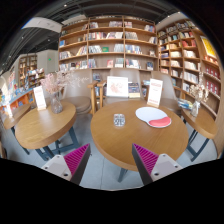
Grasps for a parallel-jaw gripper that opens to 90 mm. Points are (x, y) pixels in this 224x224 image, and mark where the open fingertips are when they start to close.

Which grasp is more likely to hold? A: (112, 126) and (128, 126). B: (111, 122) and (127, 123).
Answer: B

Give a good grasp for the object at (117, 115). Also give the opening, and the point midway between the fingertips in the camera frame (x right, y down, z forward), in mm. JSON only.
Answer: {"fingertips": [[112, 119], [126, 120]], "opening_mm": 78, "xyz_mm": [40, 47, 488]}

